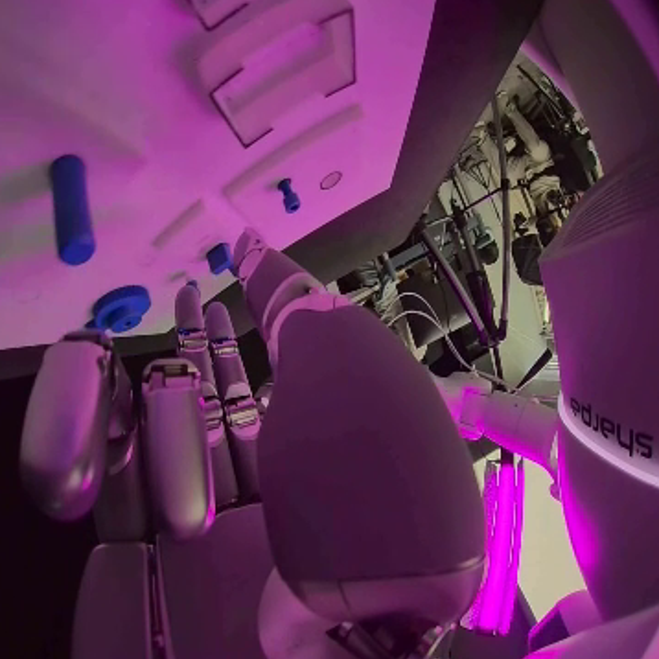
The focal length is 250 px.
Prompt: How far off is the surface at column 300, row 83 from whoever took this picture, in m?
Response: 0.100 m.

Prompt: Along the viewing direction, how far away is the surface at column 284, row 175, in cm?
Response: 17.9 cm.

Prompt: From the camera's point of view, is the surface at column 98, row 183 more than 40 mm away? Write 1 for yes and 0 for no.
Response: 1

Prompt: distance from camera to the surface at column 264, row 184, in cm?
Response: 17.6 cm.

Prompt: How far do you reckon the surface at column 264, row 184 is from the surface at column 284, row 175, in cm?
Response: 1.7 cm.

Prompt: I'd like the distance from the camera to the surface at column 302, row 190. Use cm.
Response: 21.0 cm.

